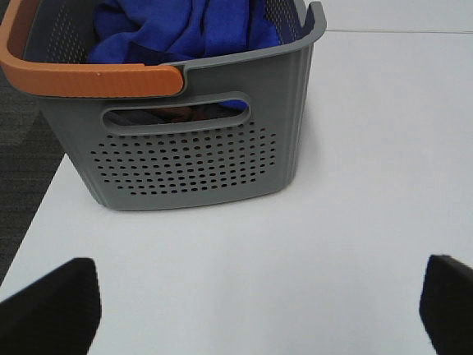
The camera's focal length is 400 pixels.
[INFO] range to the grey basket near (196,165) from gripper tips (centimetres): 27.8
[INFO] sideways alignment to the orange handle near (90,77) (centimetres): left: 11.8
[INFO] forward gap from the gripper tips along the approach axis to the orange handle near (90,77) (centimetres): 19.7
